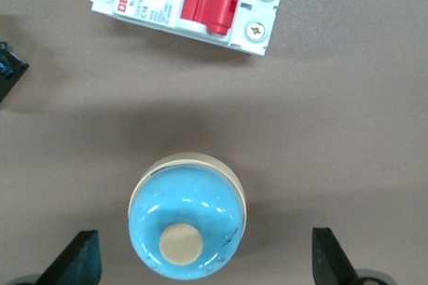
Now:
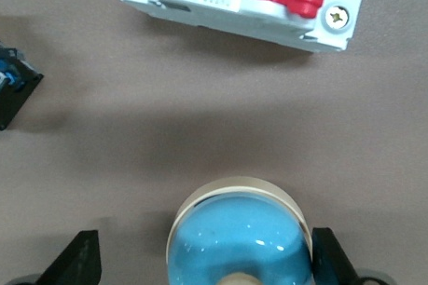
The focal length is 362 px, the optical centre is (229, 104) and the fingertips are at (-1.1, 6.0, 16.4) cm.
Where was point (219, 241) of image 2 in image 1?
[168, 200]
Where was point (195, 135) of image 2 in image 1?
[154, 118]
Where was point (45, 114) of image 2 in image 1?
[29, 97]
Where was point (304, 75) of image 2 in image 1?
[243, 72]
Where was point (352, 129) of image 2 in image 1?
[281, 117]
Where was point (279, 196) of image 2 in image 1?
[220, 169]
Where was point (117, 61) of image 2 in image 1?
[90, 56]
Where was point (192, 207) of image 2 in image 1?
[149, 175]
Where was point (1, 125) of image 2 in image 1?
out of view
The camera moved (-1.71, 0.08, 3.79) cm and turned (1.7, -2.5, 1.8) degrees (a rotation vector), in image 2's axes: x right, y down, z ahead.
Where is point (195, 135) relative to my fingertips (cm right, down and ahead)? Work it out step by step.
In image 1: (154, 118)
Lens distortion: small
Corrected for the turn = (154, 118) rotated by (-1.7, 2.5, -1.8) degrees = (171, 131)
Shift in x = 171 - 195 = -24 px
Pixels from centre = 171 - 229 = -58 px
Depth = (focal length * move right - pixels from centre * move ahead) / shift = (362 * (-1.71) - (-58) * 3.79) / (-24) = (-619.02 - (-219.82)) / (-24) = -399.2 / (-24) = 16.6 cm
Right of the camera = (x - centre x) * depth / focal length = (195 - 229) * 16.6 / 362 = -1.6 cm
Down from the camera = (y - centre y) * depth / focal length = (135 - 104) * 16.6 / 362 = 1.4 cm
From the fingertips = (right, down, depth) - fingertips = (-1.6, 1.4, 16.6) - (-1.1, 6.0, 16.4) = (-0.5, -4.6, 0.2) cm
Between the fingers? no
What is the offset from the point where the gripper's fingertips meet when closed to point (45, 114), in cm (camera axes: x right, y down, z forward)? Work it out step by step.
In image 1: (29, 97)
Lens distortion: small
Corrected for the turn = (29, 97) rotated by (-1.7, 2.5, -1.8) degrees = (49, 114)
Shift in x = 49 - 45 = 4 px, too small to triangulate
Depth by eye ~ 16.0 cm
Right of the camera = (x - centre x) * depth / focal length = (45 - 229) * 16.0 / 362 = -8.1 cm
Down from the camera = (y - centre y) * depth / focal length = (114 - 104) * 16.0 / 362 = 0.4 cm
From the fingertips = (right, down, depth) - fingertips = (-8.1, 0.4, 16.0) - (-1.1, 6.0, 16.4) = (-7.0, -5.6, -0.4) cm
Between the fingers? no
